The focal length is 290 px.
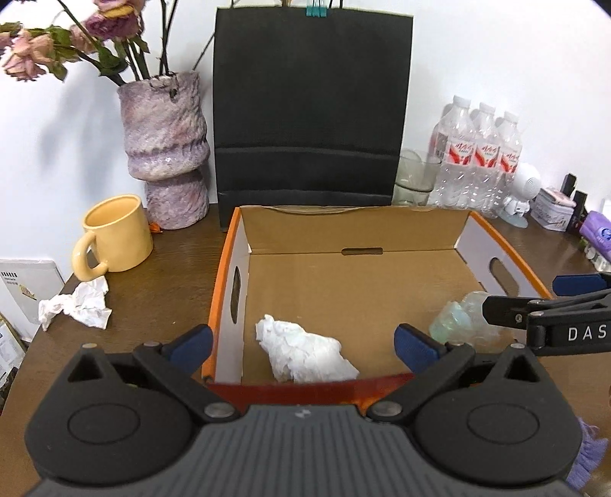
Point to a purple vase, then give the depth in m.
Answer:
[166, 149], 0.341 m

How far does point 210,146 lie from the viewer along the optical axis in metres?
0.431

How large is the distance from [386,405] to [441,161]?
0.488 metres

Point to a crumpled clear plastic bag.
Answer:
[458,321]

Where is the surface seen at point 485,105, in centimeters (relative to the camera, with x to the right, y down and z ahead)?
(33.0, -27.4, 38.7)

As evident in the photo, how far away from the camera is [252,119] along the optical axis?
33.8cm

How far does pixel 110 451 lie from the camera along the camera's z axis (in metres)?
0.037

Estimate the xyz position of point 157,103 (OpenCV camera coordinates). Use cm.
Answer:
(-19.1, -20.0, 29.8)

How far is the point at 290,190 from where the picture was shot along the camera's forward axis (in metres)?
0.401

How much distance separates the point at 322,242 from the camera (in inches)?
14.84

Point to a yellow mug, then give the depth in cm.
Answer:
(115,233), 31.1 cm

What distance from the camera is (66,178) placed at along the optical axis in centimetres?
45.7

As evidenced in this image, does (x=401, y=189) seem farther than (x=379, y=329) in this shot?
Yes

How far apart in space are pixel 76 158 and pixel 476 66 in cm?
81.8

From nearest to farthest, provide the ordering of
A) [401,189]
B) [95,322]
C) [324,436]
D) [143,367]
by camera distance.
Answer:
[324,436] < [143,367] < [95,322] < [401,189]

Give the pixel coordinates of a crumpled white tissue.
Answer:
(306, 354)

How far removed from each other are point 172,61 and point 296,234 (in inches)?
14.40

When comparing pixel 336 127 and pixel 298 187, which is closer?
pixel 336 127

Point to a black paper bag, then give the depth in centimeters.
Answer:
[311,111], 33.6 centimeters

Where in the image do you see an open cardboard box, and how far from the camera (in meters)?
[355, 233], 0.372 meters

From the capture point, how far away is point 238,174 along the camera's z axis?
381mm

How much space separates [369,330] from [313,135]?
25.4 cm

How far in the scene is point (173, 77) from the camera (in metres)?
0.289
